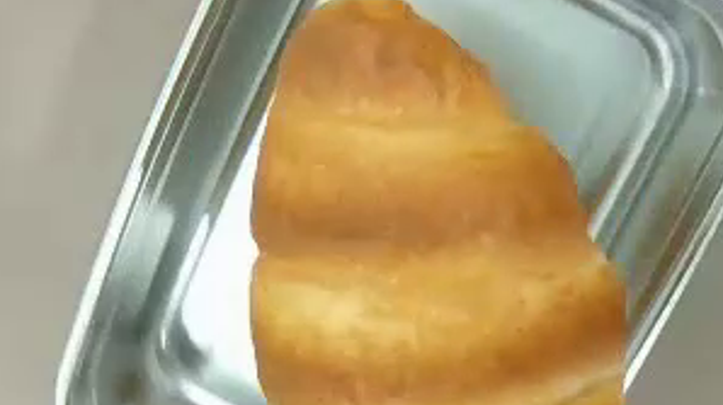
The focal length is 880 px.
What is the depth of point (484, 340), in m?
0.11
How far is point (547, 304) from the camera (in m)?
0.11
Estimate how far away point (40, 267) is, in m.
0.26
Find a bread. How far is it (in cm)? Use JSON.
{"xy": [437, 297], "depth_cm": 10.8}
